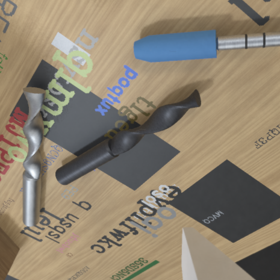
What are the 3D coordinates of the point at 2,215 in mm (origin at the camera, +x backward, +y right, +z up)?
(-293, -112, -61)

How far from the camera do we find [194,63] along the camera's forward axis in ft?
0.574

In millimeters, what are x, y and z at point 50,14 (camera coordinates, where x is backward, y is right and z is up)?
(-173, -43, 60)

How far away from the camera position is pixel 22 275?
14.04 inches

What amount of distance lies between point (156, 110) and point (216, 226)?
0.361 feet

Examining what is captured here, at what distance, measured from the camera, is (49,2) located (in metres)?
0.169

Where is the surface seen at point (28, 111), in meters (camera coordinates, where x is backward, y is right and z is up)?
(-0.215, -0.067, 0.017)

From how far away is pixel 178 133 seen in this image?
0.672 feet

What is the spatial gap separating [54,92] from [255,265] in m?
0.672

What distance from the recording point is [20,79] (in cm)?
20.1

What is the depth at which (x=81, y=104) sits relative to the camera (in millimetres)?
204

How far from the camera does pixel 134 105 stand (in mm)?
198

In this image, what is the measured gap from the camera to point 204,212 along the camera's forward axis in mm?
246

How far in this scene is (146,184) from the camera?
0.239m

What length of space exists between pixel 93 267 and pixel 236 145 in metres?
0.190
